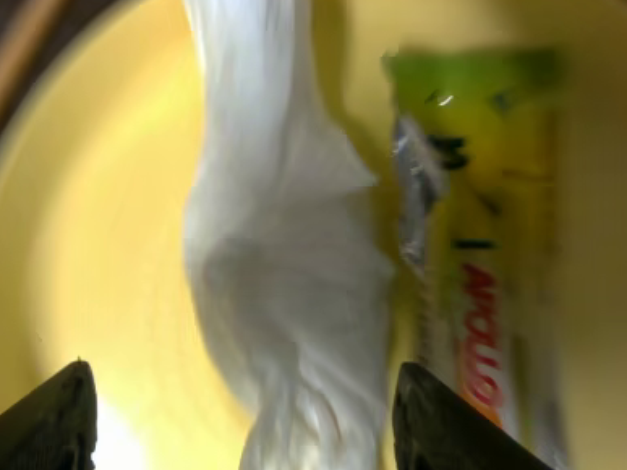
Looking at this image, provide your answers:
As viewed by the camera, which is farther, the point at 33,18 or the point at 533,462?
the point at 33,18

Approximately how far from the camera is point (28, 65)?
0.140 metres

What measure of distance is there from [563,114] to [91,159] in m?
0.119

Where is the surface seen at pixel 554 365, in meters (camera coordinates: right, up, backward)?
(0.058, -0.032, -0.138)

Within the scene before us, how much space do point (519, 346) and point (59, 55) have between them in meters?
0.145

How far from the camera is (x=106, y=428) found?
0.137 meters

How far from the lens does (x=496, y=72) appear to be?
13.4 centimetres

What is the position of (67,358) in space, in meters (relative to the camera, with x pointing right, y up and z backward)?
(-0.067, -0.034, -0.136)

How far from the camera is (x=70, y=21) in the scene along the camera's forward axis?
14.0cm

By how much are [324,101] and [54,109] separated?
0.069 meters

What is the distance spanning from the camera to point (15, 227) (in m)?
0.128

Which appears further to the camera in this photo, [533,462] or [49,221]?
[49,221]

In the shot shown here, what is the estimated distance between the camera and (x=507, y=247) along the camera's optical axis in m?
0.136

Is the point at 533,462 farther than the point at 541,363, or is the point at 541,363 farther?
the point at 541,363

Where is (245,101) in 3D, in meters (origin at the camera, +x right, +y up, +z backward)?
(-0.016, 0.031, -0.119)

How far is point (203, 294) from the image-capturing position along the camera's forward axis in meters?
0.132

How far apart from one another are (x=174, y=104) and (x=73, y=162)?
31mm

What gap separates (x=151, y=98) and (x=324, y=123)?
0.046 m

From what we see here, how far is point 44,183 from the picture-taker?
13.0 centimetres

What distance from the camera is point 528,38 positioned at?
5.27 inches

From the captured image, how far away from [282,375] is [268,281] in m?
0.023
